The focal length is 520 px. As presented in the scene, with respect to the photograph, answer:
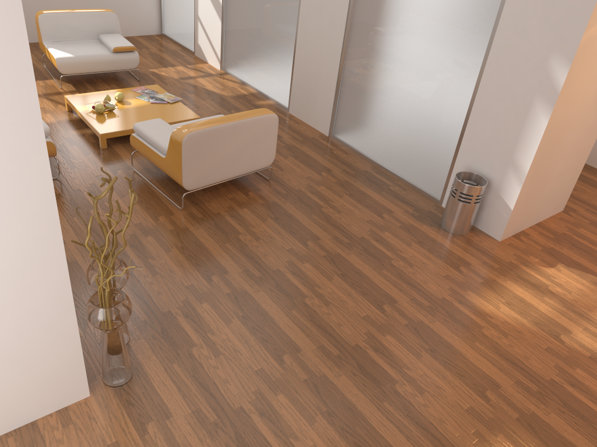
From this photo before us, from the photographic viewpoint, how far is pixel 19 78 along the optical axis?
5.38ft

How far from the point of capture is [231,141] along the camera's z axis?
396cm

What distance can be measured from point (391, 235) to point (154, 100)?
2912mm

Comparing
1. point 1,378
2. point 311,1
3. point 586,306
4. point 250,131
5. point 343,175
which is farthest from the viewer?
point 311,1

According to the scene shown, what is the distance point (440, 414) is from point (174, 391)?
4.52 feet

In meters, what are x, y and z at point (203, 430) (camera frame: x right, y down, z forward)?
(-0.45, 0.99, 2.46)

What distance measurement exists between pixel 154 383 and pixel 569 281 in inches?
117

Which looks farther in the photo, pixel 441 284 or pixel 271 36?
pixel 271 36

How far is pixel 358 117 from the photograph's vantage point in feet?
16.6

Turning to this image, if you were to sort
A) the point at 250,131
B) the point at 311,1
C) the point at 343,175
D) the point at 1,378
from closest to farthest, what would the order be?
the point at 1,378, the point at 250,131, the point at 343,175, the point at 311,1

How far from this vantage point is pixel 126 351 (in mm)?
2567

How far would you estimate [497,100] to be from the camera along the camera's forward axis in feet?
12.6

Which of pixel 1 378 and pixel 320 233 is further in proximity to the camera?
pixel 320 233

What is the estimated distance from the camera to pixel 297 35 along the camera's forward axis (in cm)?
544

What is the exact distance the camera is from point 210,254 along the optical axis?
11.8 ft

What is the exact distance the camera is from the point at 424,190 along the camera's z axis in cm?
465

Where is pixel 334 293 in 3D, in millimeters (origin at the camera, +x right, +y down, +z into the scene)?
(235, 457, 3393)

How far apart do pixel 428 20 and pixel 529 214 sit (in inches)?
69.6

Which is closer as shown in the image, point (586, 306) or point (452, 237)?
point (586, 306)

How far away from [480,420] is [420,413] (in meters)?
0.32

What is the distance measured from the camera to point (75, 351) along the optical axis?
2.35m

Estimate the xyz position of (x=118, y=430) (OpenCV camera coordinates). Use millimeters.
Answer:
(-841, 966, 2411)

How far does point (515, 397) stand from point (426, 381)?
49 centimetres
